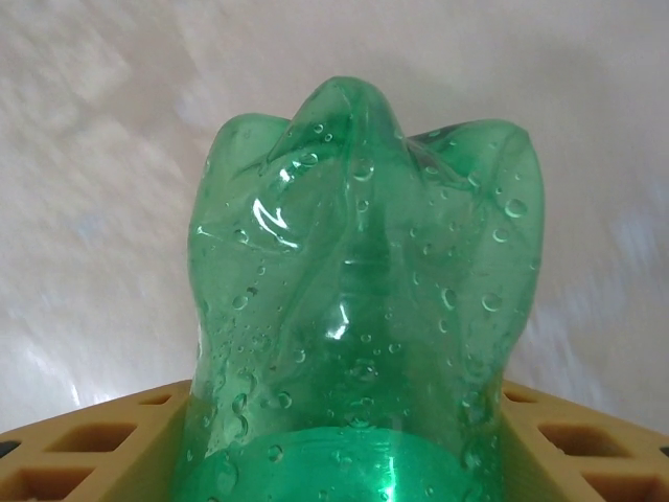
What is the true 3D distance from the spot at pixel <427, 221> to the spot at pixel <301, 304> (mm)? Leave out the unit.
28
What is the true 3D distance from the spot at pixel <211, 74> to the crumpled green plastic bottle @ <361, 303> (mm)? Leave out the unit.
81
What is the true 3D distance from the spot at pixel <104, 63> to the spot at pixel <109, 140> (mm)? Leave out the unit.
22
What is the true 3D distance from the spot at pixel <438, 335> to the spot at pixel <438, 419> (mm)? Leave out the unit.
14
